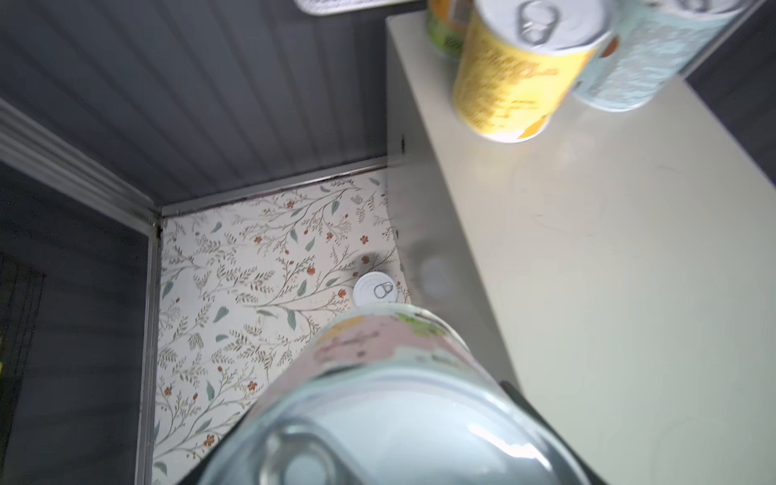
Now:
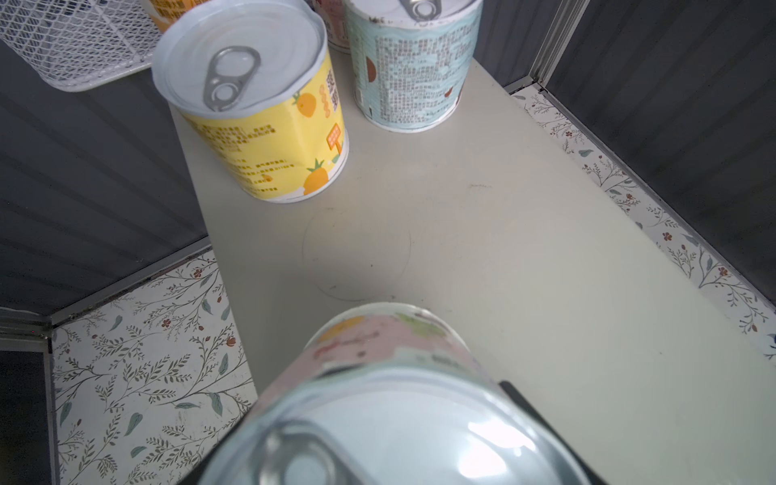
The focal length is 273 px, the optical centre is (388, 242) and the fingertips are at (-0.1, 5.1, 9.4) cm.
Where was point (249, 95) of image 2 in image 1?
[554, 40]
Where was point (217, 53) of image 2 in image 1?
[528, 2]
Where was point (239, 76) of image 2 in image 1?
[546, 23]
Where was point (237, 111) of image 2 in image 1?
[547, 50]
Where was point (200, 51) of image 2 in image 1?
out of view
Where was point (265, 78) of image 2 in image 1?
[564, 31]
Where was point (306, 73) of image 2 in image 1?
[602, 34]
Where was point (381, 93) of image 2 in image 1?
[606, 69]
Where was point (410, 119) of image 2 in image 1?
[615, 98]
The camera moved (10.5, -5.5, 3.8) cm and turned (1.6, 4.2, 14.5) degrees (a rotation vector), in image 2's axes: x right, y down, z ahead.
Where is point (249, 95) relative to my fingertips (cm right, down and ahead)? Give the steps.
Same point in image 1: (554, 40)
Lens distortion: small
Without the rotation = (554, 40) rotated by (-1.6, -4.2, -14.5) degrees = (474, 27)
Shift in x = 474 - 249 = 225 px
Pixels from centre = 474 - 388 = 86 px
Depth = (focal length * move right - pixels from centre * move ahead) / shift = (273 * 10.5 - 86 * 3.8) / 225 = (2866.5 - 326.8) / 225 = 2539.7 / 225 = 11.3 cm
Right of the camera: about -5.8 cm
Down from the camera: about -5.7 cm
Offset = (right, down, depth) - fingertips = (-5.8, -5.7, 11.3) - (-0.1, 5.1, 9.4) = (-5.7, -10.8, 1.9) cm
Between the fingers? no
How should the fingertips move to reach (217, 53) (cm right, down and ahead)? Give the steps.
Same point in image 1: (528, 2)
Lens distortion: small
Without the rotation = (528, 2) rotated by (-1.6, -4.2, -14.5) degrees = (441, -2)
Shift in x = 441 - 217 = 224 px
Pixels from centre = 441 - 388 = 53 px
Depth = (focal length * move right - pixels from centre * move ahead) / shift = (273 * 10.5 - 53 * 3.8) / 224 = (2866.5 - 201.4) / 224 = 2665.1 / 224 = 11.9 cm
Right of the camera: about -7.5 cm
Down from the camera: about -7.7 cm
Offset = (right, down, depth) - fingertips = (-7.5, -7.7, 11.9) - (-0.1, 5.1, 9.4) = (-7.4, -12.8, 2.5) cm
Between the fingers? no
